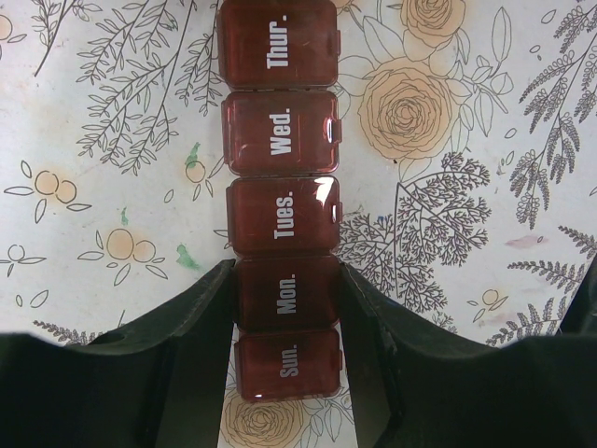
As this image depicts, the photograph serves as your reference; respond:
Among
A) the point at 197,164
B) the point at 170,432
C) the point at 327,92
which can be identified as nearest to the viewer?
the point at 170,432

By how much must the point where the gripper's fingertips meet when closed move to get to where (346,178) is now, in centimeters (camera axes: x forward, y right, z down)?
(0.1, 2.4, -3.8)

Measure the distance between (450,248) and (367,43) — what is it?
92 mm

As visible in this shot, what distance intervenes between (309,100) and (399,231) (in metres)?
0.068

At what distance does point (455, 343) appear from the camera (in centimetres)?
7.0

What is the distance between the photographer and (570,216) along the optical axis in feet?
0.524

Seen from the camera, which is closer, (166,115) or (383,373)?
(383,373)

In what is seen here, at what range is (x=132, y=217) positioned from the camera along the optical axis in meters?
0.147

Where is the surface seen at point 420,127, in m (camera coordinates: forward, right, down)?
(0.149, 0.053, -0.041)

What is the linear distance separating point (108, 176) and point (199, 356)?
3.56 inches

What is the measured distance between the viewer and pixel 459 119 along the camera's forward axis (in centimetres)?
15.0

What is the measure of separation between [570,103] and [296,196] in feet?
0.412

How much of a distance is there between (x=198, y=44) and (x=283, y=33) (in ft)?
0.131

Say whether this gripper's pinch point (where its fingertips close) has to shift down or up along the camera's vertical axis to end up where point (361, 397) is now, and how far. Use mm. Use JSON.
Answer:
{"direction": "down", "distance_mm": 29}

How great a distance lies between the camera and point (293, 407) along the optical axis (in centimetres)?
16.4

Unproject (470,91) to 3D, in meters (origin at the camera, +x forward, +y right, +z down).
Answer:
(0.148, 0.073, -0.056)

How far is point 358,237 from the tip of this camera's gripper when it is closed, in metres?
0.033

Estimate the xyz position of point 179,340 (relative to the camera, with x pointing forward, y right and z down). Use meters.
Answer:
(0.074, -0.023, 0.023)

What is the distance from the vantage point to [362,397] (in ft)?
0.324

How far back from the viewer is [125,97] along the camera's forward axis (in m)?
0.140

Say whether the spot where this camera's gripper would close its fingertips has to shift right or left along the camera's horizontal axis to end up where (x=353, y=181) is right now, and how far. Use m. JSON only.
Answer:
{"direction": "right", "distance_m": 0.027}

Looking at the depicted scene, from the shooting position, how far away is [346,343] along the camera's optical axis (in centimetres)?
12.4

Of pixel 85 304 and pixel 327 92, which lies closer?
pixel 327 92

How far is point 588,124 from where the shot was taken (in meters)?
0.154

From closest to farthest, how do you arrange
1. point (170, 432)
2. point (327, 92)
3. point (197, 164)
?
point (170, 432)
point (327, 92)
point (197, 164)

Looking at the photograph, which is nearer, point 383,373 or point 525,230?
point 383,373
